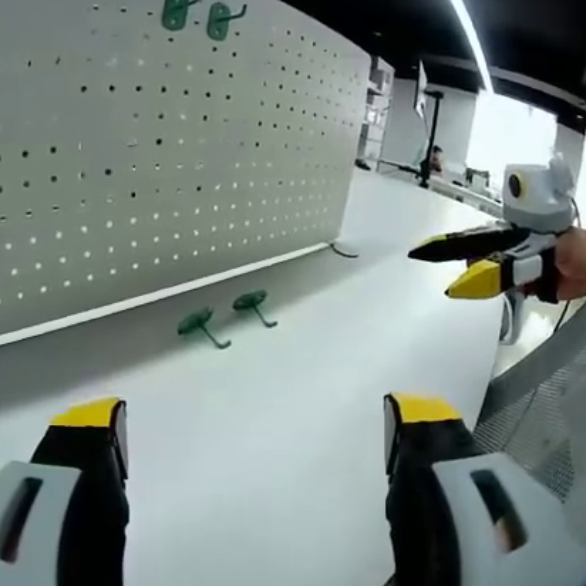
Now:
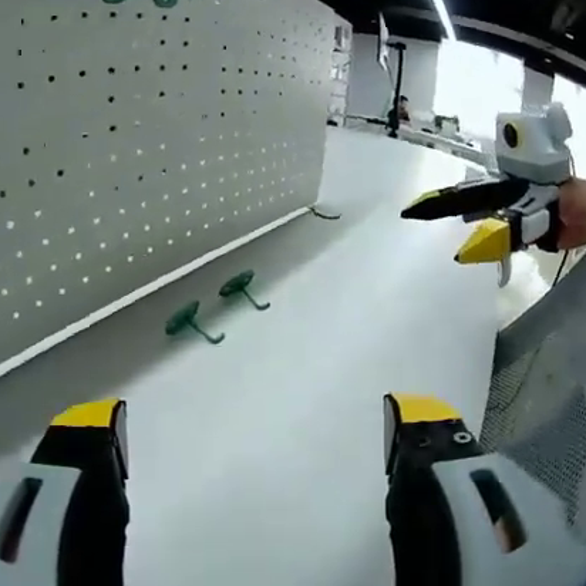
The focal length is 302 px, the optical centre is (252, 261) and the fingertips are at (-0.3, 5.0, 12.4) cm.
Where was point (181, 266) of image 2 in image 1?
[202, 277]
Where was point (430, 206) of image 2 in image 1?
[436, 249]
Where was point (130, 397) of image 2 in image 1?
[133, 392]
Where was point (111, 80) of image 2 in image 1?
[163, 99]
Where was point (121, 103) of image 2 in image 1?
[169, 121]
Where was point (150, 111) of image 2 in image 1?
[193, 132]
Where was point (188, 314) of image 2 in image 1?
[201, 319]
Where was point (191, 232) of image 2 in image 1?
[215, 248]
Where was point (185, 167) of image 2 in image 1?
[219, 187]
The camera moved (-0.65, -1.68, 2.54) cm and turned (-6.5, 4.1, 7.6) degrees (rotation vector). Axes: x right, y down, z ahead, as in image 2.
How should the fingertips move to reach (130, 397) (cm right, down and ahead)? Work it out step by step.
Match in image 1: (133, 392)
Lens distortion: too large to triangulate
Estimated depth ≈ 20.8 cm
Right of the camera ≈ -9.7 cm
Down from the camera ≈ 10.8 cm
From the fingertips = (right, down, depth) - fingertips = (-9.7, 10.8, 20.8) - (-0.3, 5.0, 12.4) = (-9.4, 5.8, 8.4) cm
Between the fingers? no
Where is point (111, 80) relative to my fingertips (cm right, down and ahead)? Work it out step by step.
Match in image 1: (163, 99)
Lens distortion: too large to triangulate
Estimated depth ≈ 19.5 cm
Right of the camera ≈ -11.6 cm
Down from the camera ≈ -14.8 cm
From the fingertips = (right, down, depth) - fingertips = (-11.6, -14.8, 19.5) - (-0.3, 5.0, 12.4) = (-11.3, -19.8, 7.1) cm
Between the fingers? no
